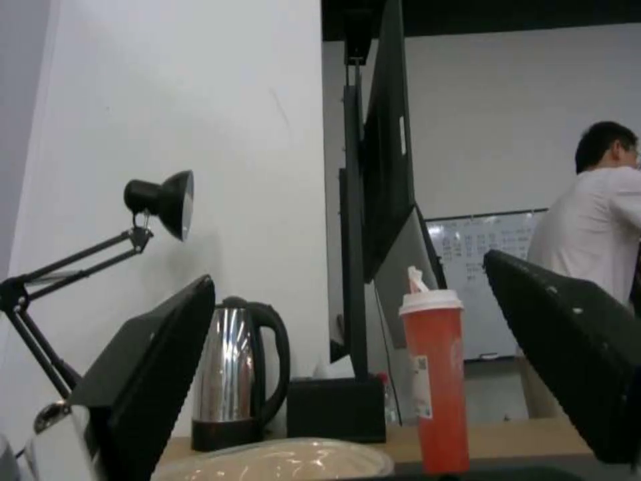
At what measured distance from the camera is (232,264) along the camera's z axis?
2.794 feet

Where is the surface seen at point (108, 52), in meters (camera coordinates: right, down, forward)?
(-0.647, -0.426, 0.953)

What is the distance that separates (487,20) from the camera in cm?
315.1

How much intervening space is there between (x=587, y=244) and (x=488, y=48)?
249.2cm

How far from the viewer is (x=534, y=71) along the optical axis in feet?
10.111

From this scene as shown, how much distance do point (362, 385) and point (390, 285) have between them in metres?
1.303

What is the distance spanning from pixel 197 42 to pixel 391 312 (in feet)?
4.916

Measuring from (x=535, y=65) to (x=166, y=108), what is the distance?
134.90 inches

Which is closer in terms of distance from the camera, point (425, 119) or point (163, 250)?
point (163, 250)

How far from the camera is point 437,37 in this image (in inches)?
123.89

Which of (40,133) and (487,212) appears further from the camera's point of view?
(487,212)

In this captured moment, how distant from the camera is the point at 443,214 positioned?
2818mm

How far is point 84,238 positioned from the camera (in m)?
0.856

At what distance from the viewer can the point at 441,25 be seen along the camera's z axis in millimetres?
3150

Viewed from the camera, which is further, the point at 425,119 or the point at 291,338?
the point at 425,119

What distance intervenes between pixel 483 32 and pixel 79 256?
3603mm

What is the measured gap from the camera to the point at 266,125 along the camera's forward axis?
3.011ft

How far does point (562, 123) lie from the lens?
2.982 metres

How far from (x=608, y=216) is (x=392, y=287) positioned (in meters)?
1.016

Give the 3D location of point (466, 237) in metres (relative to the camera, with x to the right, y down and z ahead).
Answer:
(1.164, -0.032, 2.678)

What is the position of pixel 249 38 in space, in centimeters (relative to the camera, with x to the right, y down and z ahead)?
(-22.6, -45.8, 96.6)
